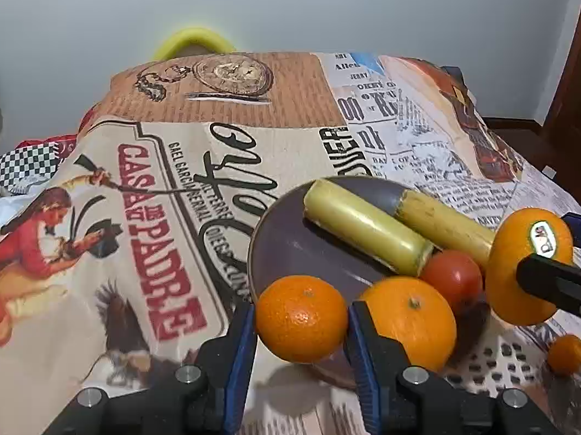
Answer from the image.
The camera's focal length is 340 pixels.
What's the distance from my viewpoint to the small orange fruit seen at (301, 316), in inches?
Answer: 4.2 inches
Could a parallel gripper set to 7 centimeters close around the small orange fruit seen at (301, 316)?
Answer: yes
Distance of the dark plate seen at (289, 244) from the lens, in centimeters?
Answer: 26.2 centimeters
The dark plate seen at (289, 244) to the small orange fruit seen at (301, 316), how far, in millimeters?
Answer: 156 millimeters
